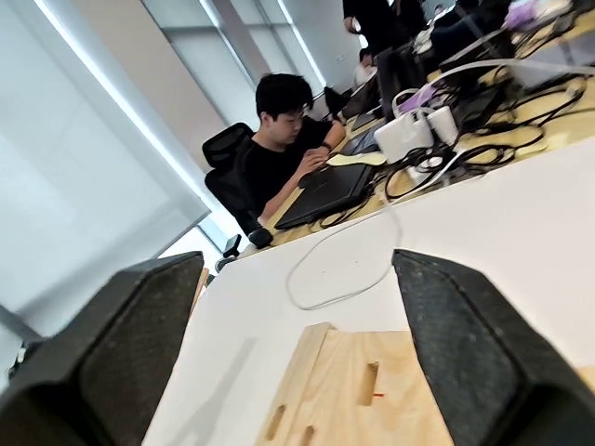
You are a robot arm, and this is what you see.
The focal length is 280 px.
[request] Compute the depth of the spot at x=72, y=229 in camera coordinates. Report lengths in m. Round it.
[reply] The depth is 1.29 metres.
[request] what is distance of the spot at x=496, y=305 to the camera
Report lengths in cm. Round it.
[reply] It's roughly 6 centimetres from the lens.
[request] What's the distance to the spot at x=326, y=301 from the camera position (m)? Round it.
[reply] About 0.37 metres.
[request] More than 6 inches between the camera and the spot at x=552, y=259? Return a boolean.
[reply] True
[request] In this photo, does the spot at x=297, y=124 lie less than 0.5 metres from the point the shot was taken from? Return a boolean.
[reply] False
